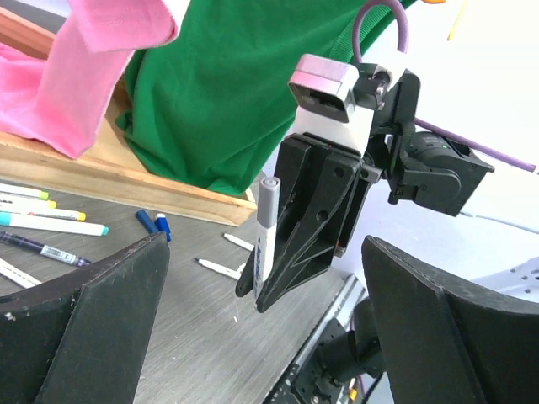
Would moving the gripper 2 cm in its pointing direction leave it still before the white pen seen at (270, 185)?
[A] Yes
[B] No

A

Is the gripper more to the left than the small dark blue pen cap seen at (143, 216) is?
[A] No
[B] Yes

A

In the direction the fingers point, how far is the small dark blue pen cap seen at (143, 216) ahead of the jaws?
[A] 18 cm
[B] 39 cm

A

